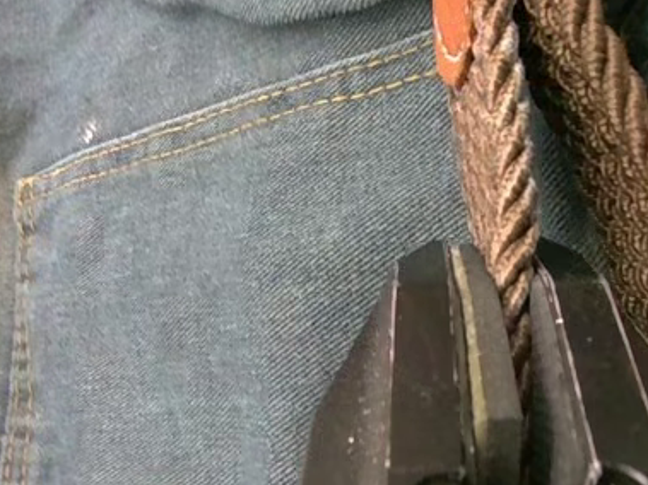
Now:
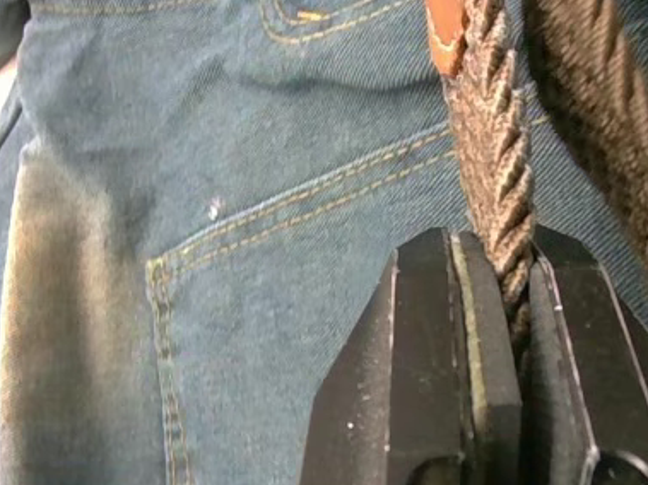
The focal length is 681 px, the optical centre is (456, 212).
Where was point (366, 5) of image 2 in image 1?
out of view
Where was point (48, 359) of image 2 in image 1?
out of view
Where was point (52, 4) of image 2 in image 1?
out of view
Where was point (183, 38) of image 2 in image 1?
out of view
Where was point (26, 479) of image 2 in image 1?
out of view
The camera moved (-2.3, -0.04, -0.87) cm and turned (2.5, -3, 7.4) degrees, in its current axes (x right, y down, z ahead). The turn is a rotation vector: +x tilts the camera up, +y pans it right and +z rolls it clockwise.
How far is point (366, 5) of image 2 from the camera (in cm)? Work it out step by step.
Same point in image 1: out of view, so can't triangulate
Estimated depth ≈ 17.5 cm
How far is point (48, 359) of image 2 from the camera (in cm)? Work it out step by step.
Same point in image 1: out of view, so can't triangulate
Estimated depth ≈ 23.7 cm
